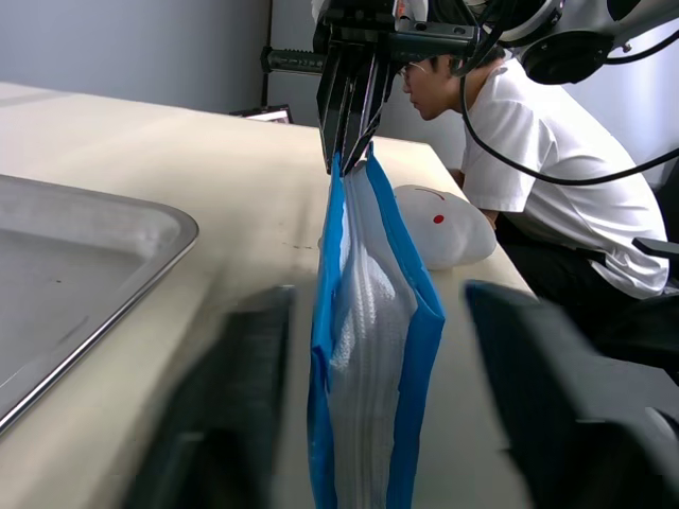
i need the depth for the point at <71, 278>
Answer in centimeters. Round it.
Approximately 22cm.
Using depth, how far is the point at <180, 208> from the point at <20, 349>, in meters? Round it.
About 0.17m.
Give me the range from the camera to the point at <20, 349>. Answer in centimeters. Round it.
It's roughly 17cm from the lens.
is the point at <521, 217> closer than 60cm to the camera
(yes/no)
No
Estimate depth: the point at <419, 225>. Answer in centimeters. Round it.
It's 26cm away.
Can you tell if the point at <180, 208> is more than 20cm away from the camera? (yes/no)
Yes
